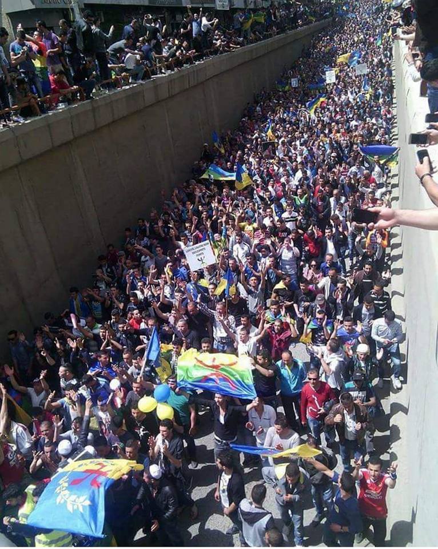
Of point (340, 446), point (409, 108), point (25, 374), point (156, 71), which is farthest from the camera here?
point (156, 71)

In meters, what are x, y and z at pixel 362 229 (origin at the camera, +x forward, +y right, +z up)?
(9.12, 2.53, 0.80)

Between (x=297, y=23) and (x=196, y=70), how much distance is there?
26.0 metres

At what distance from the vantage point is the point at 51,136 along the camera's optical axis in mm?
11266

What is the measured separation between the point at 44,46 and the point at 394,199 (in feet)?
29.9

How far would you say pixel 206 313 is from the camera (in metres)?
8.06

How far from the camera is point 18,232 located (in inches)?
417

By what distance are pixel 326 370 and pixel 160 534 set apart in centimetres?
262

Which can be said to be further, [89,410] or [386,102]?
[386,102]

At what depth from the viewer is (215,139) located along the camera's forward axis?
1989 centimetres

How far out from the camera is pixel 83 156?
1291 cm

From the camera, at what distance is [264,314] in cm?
768

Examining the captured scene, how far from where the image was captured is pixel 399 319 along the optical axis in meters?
8.23

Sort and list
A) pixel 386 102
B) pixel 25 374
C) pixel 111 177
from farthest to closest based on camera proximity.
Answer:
1. pixel 386 102
2. pixel 111 177
3. pixel 25 374

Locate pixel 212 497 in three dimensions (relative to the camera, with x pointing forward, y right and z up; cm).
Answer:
(600, -8, -259)

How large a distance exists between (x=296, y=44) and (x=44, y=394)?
39650mm

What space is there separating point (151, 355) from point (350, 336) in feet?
8.59

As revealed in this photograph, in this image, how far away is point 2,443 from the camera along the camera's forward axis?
600cm

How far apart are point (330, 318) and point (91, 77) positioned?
918 cm

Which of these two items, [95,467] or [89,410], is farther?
[89,410]

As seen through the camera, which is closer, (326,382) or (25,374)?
(326,382)

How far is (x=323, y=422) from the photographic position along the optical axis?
6.06 metres

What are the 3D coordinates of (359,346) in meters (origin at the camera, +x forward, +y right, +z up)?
(6.32, 1.72, -0.88)
